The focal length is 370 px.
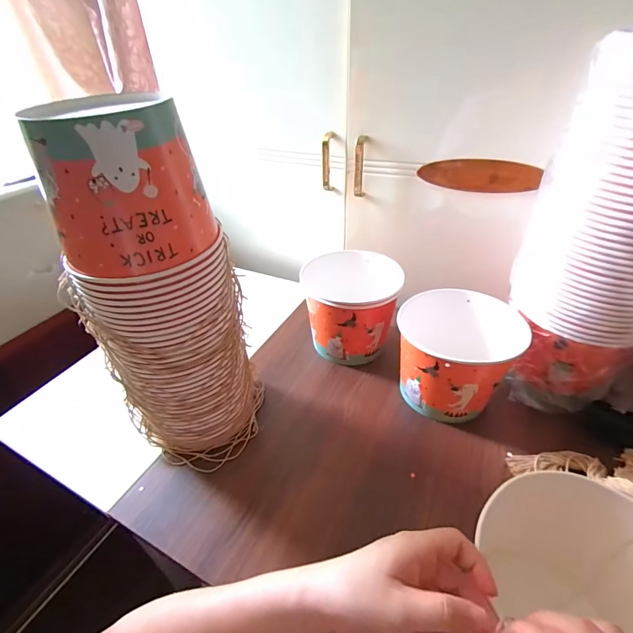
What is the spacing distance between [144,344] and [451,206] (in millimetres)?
752

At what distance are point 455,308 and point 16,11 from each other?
1.75 metres

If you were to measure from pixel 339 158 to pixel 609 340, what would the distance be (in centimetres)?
51.8

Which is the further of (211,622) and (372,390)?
(372,390)

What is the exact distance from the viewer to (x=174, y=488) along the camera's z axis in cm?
45.5

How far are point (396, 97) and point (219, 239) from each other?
44.6 centimetres

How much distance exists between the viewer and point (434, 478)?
1.544 ft

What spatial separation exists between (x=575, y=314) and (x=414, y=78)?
45.6cm

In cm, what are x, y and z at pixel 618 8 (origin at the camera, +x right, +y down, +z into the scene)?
(39.2, -40.1, 51.8)

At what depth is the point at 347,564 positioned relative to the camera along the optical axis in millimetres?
253

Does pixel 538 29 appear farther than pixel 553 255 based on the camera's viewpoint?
Yes

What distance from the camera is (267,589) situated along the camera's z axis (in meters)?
0.25

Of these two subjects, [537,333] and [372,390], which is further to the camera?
[372,390]

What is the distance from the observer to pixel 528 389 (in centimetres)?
56.3

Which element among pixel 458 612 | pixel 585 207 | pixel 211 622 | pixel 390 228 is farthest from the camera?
pixel 390 228

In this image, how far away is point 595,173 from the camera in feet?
1.34

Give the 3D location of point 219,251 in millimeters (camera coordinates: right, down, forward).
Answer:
(-111, -72, 412)

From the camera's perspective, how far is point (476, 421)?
1.757 ft

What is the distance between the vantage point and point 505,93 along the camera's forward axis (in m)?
0.63

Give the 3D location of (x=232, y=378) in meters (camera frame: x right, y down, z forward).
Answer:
(-0.113, 0.083, 0.478)

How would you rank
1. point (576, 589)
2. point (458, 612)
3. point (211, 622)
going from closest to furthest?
point (458, 612) → point (211, 622) → point (576, 589)

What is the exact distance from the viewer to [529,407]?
1.809 feet

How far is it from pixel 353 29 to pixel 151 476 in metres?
0.72
